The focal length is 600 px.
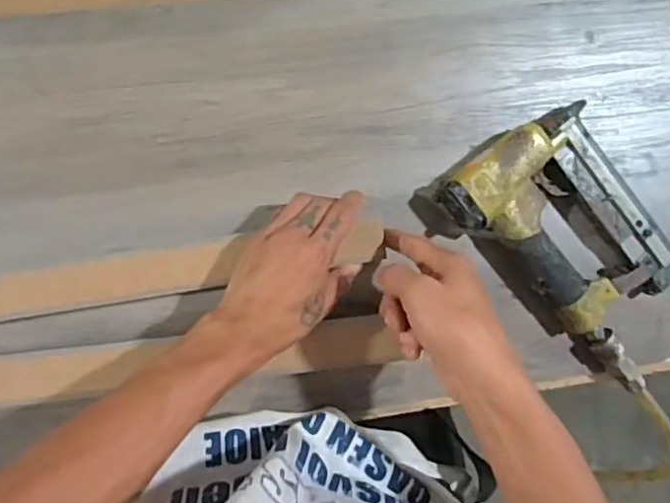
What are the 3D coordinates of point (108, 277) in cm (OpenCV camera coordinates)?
(-18.9, 2.0, 49.0)

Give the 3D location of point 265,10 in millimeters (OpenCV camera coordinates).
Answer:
(-62, -214, 505)

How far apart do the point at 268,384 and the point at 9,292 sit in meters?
0.224

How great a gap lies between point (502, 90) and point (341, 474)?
35.2cm

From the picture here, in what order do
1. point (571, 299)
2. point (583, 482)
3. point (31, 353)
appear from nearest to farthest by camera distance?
point (583, 482)
point (31, 353)
point (571, 299)

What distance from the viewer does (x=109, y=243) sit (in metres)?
0.492

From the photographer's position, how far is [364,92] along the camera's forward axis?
1.693ft

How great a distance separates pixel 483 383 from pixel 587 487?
0.080m

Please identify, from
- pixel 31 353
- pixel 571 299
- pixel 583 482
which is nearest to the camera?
pixel 583 482

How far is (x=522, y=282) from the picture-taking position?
54.5cm

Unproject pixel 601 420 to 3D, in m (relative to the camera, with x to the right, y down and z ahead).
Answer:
(0.616, 0.385, 1.467)

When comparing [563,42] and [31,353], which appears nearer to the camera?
[31,353]

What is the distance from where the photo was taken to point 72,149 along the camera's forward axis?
0.478 metres

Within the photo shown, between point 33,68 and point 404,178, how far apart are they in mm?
326

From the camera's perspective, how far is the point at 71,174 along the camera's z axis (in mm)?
480

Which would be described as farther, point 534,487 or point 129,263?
point 129,263

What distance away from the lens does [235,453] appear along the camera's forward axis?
456 mm

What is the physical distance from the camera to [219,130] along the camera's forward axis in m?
0.505

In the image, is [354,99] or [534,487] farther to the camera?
[354,99]

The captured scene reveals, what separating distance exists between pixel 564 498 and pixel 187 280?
0.308 metres

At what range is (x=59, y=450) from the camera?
0.345m

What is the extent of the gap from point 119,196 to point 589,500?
0.399 meters

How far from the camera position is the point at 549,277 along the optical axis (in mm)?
516
